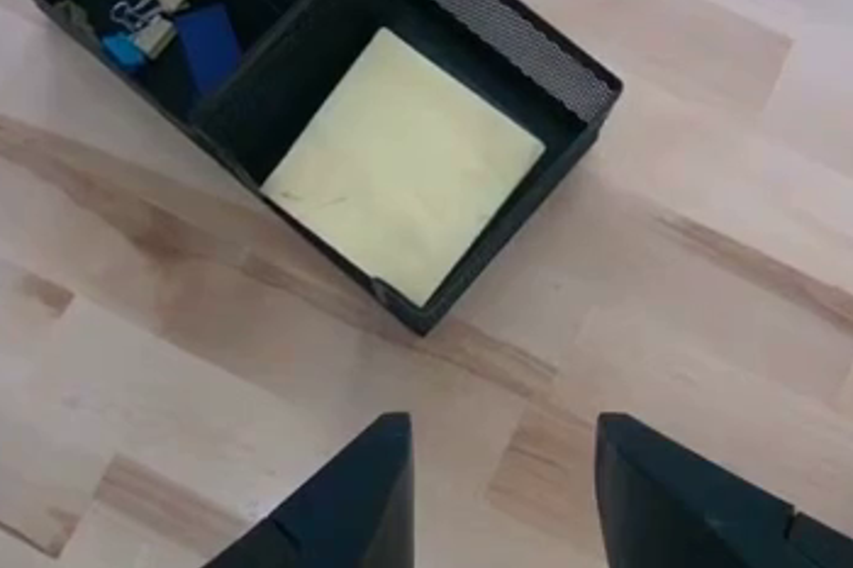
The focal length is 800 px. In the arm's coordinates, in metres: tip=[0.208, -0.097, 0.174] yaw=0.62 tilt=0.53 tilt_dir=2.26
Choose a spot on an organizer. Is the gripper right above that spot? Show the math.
Organizer: pixel (308, 1)
Going straight down, the gripper lands at: (496, 446)
Offset right in the picture ≈ -0.065 m
Offset up in the picture ≈ 0.150 m
Picture right, in the arm's axes = (cos(yaw), sin(yaw)) = (cos(0.62), sin(0.62)) = (0.814, 0.581)
Picture up, in the arm's axes = (-sin(yaw), cos(yaw)) = (-0.581, 0.814)
Move = offset right × picture right + offset up × picture up = -0.065 × (0.814, 0.581) + 0.150 × (-0.581, 0.814) = (-0.140, 0.084) m
Target = tip + move = (0.208, -0.097) + (-0.140, 0.084) = (0.068, -0.013) m
Distance to move = √((-0.140)² + 0.084²) = 0.163 m
Lined up (within 0.02 m)? 0.163 ≥ 0.02, so no
